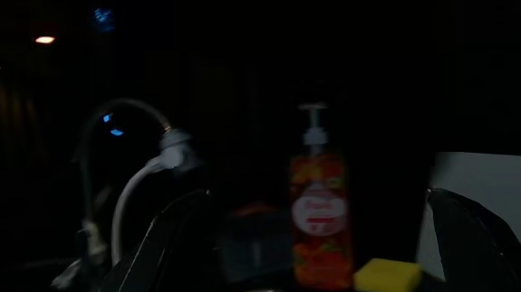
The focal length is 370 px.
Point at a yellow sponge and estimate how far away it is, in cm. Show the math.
Position in the image: (389, 278)
Edges: (353, 275), (419, 284)
Span in pixels = sqrt((419 - 353)**2 + (284 - 275)**2) = 67 px
Real span ~ 8.9 cm
Depth = focal length * real span / span in pixels = 370 * 8.9 / 67 = 49.1 cm
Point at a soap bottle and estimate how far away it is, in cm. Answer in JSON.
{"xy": [319, 224], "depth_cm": 50.2}
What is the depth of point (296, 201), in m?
0.510
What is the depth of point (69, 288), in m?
0.549
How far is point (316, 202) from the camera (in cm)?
49.9
